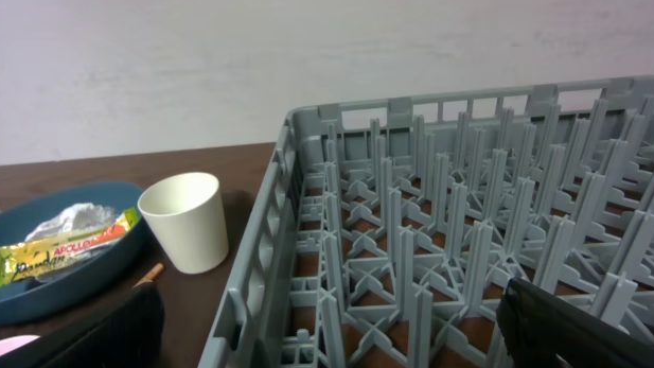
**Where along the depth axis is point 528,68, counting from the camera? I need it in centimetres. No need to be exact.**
56 cm from the camera.

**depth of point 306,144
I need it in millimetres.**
485 mm, roughly.

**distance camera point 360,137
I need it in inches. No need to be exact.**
About 19 in.

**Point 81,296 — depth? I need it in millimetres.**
The camera is 318 mm from point 81,296.

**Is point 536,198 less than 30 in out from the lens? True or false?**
true

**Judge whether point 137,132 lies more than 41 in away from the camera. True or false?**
false

